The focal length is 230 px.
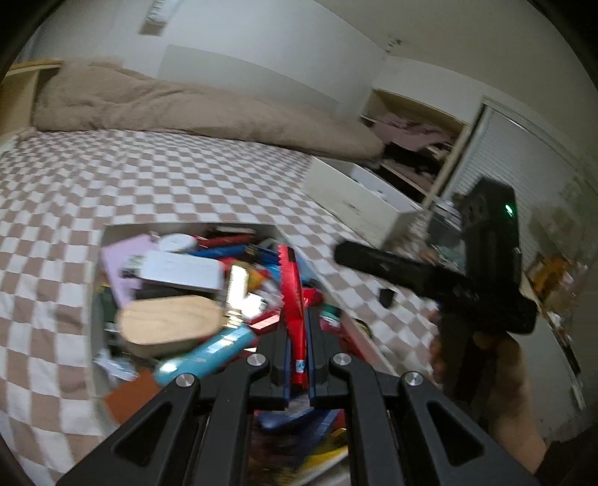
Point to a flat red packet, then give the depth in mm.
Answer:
(291, 288), 99 mm

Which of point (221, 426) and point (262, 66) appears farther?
point (262, 66)

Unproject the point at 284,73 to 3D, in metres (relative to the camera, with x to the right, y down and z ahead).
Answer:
(-0.065, -0.974, 0.951)

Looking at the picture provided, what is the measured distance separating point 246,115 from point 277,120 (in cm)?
13.8

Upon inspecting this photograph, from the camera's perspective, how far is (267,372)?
2.97 inches

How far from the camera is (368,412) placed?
0.170 feet

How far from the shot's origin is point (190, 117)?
0.691 metres

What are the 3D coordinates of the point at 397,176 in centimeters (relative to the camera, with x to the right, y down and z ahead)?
(61.2, -46.9, 123.7)

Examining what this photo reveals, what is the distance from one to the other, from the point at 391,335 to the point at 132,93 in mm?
1038

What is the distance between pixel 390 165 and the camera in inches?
48.45

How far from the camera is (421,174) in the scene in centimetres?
114.4

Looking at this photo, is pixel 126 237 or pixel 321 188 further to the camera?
pixel 321 188

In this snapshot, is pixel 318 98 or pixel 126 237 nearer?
pixel 126 237

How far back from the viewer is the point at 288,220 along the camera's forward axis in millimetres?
391

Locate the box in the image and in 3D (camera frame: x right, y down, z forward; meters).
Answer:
(187, 225), at (-0.133, -0.034, 0.255)

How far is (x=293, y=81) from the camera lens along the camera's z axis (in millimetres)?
1002

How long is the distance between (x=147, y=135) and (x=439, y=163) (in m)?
1.404

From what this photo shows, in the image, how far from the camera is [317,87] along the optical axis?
108.4cm

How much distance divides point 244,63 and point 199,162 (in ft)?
2.695
